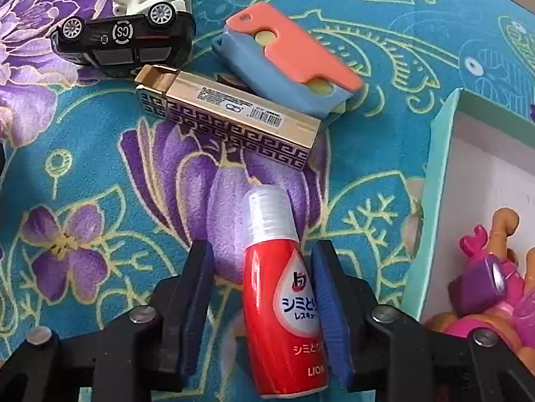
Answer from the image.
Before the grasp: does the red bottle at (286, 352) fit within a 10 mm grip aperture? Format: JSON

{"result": false}

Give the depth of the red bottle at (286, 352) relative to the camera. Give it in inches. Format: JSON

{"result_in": 3.6}

